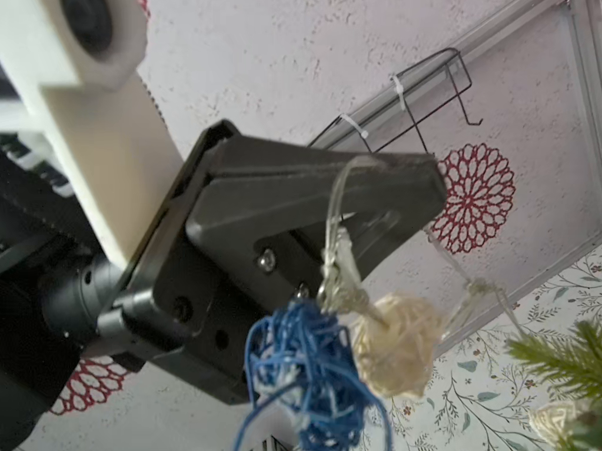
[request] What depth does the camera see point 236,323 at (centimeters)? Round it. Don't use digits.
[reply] fourteen centimetres
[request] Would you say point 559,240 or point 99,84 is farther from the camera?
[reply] point 559,240
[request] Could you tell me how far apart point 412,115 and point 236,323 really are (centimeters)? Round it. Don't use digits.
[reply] forty-eight centimetres
